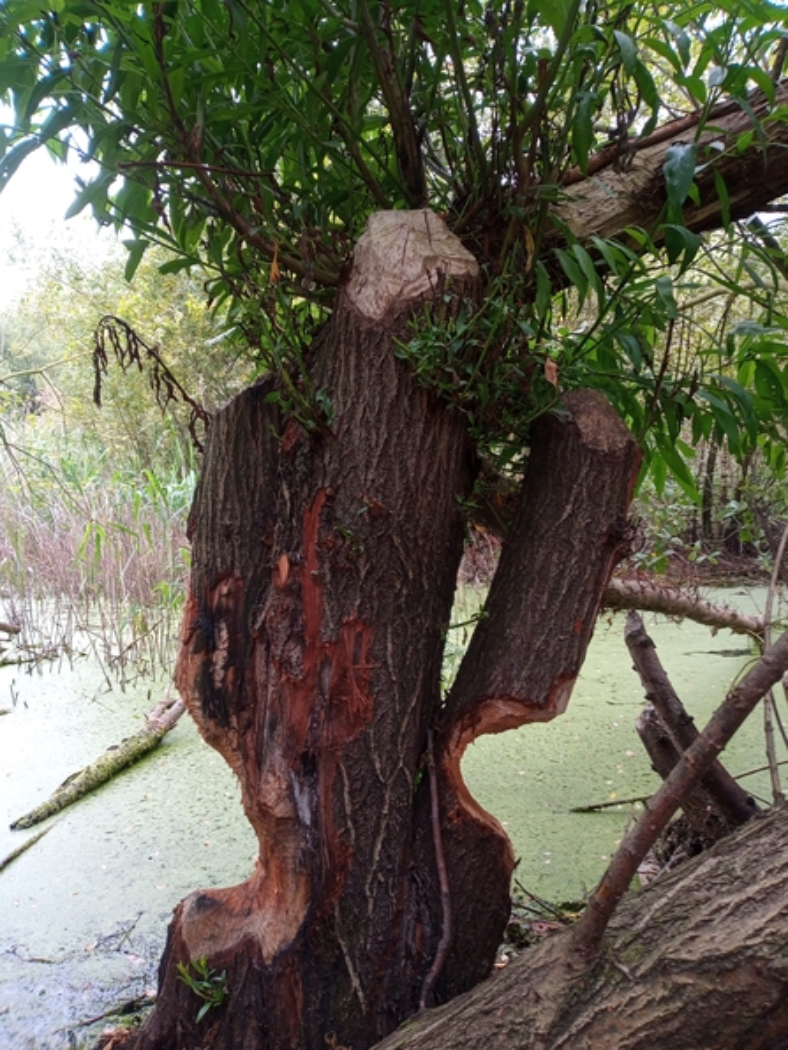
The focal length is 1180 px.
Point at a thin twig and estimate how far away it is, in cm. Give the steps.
Pixel: (443, 885)
Endpoints: (425, 1008), (429, 730)
Span in pixels = sqrt((429 - 425)^2 + (1008 - 730)^2) = 278 px
Real span: about 38.6 cm
Depth = focal length * real span / span in pixels = 1180 * 38.6 / 278 = 163.8 cm
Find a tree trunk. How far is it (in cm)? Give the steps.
Pixel: (372, 670)
Endpoints: (302, 1043), (443, 226)
Span in pixels = sqrt((443 - 302)^2 + (1043 - 226)^2) = 829 px
Real span: about 115.4 cm
Depth = focal length * real span / span in pixels = 1180 * 115.4 / 829 = 164.3 cm
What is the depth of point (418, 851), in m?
1.680
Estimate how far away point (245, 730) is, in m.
1.656
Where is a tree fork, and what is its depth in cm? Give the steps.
Pixel: (529, 645)
Endpoints: (439, 999), (598, 397)
Span in pixels = sqrt((598 - 439)^2 + (999 - 397)^2) = 623 px
Real span: about 86.8 cm
Depth = focal length * real span / span in pixels = 1180 * 86.8 / 623 = 164.4 cm
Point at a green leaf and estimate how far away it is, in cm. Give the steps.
Pixel: (584, 129)
Endpoints: (580, 170), (587, 92)
Span in pixels = sqrt((587 - 580)^2 + (170 - 92)^2) = 78 px
Real span: about 9.6 cm
Depth = focal length * real span / span in pixels = 1180 * 9.6 / 78 = 145.2 cm
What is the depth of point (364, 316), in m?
1.605
